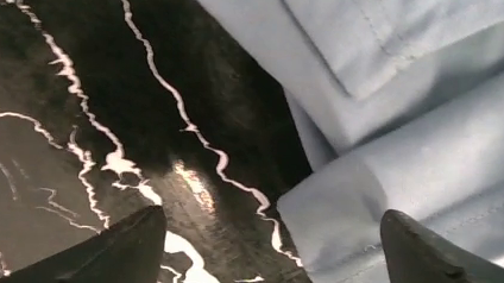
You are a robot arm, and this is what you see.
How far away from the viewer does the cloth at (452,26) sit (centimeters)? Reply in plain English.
Seen from the camera, the cloth lies at a depth of 13.9 cm.
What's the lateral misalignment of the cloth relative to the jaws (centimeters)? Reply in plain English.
The TCP must translate sideways to align with the cloth, by 5.4 cm to the right.
